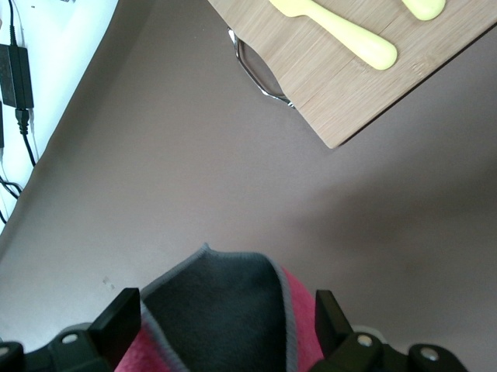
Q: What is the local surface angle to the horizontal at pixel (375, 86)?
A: 1 deg
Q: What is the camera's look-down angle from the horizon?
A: 58 deg
